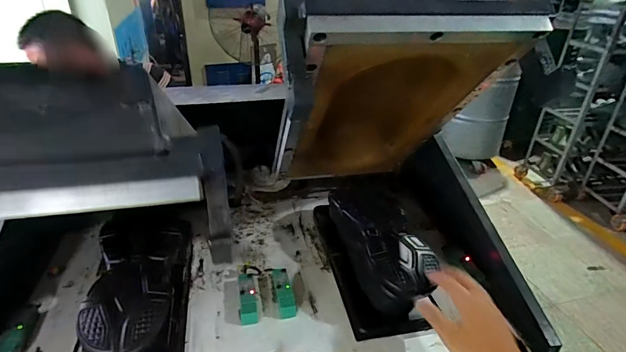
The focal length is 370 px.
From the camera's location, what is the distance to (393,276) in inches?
21.38

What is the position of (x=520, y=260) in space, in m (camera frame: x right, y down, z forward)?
(1.248, 0.509, 2.253)

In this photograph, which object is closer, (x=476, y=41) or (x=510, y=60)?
(x=476, y=41)

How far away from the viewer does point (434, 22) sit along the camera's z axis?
391 millimetres

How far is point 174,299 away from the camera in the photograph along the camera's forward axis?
593mm

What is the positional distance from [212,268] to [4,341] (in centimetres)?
29.9

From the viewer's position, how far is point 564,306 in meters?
1.930

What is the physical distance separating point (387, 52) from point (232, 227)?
51.6cm

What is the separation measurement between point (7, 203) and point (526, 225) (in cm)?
285.6

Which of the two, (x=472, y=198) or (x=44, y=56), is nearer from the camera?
(x=472, y=198)

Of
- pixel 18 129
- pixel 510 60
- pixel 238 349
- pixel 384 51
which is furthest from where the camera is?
pixel 238 349

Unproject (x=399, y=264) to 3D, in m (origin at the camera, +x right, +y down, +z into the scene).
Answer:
(0.129, 0.132, 0.557)

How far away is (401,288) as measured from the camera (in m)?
0.536

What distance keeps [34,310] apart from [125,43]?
2.073m

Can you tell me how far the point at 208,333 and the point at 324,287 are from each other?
200mm

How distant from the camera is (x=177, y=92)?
85.7 cm

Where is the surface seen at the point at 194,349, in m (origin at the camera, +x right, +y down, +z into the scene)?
(-0.169, 0.249, 0.535)

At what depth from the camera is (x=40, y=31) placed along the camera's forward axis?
3.568 feet

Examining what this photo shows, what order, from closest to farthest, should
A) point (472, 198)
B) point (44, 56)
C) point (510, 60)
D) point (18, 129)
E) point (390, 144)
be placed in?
point (18, 129)
point (510, 60)
point (472, 198)
point (390, 144)
point (44, 56)

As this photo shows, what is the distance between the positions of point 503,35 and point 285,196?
0.608 m

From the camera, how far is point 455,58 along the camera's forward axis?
1.525 feet

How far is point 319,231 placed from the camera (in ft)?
2.552

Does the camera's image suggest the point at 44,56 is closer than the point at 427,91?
No
